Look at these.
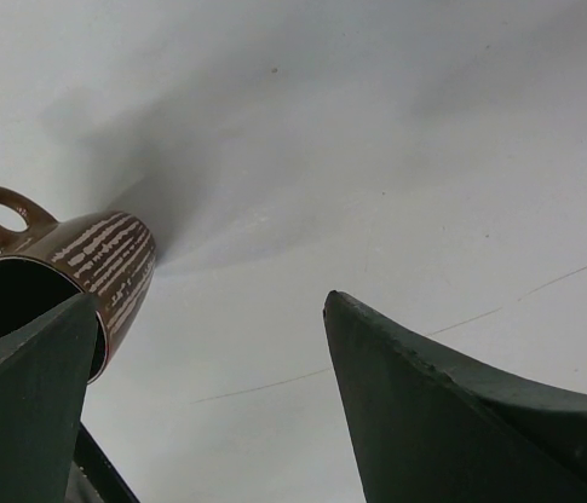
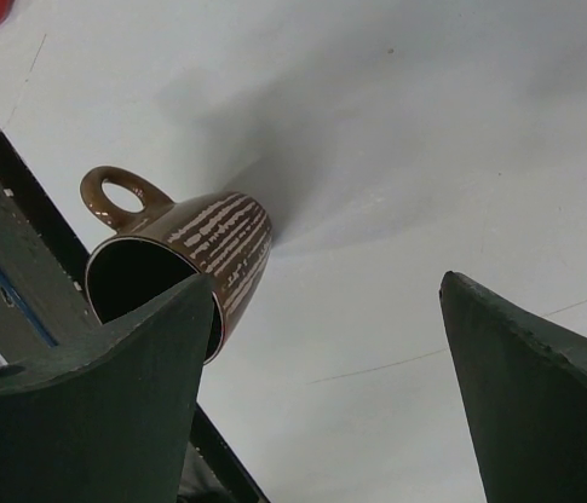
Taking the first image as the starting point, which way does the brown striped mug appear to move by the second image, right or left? Right.
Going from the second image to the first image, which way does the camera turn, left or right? Right.
